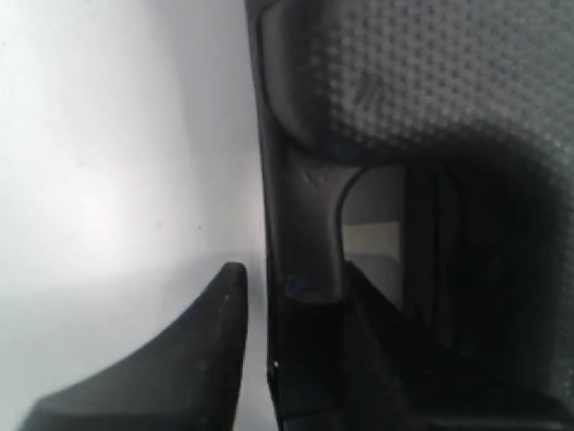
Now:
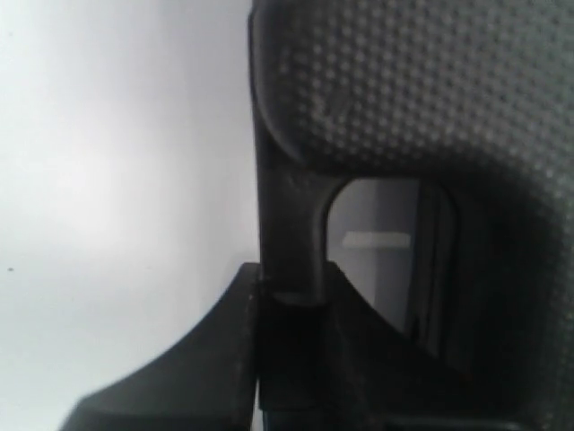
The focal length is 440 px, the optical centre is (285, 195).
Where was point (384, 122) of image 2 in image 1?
moved
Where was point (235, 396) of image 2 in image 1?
on the gripper
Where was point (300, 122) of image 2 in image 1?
moved
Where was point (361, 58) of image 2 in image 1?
moved
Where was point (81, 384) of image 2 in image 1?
out of view
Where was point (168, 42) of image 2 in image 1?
out of view
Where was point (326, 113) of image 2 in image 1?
moved
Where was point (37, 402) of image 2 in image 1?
out of view
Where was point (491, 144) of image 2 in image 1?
moved
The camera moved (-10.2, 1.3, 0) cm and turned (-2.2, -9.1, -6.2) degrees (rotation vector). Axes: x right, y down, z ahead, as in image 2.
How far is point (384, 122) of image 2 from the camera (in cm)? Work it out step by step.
Same point in image 1: it moved, so can't triangulate
Depth ≈ 6.9 cm
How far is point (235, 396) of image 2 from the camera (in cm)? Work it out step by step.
Same point in image 1: it moves with the camera, so can't triangulate
Depth ≈ 5.8 cm
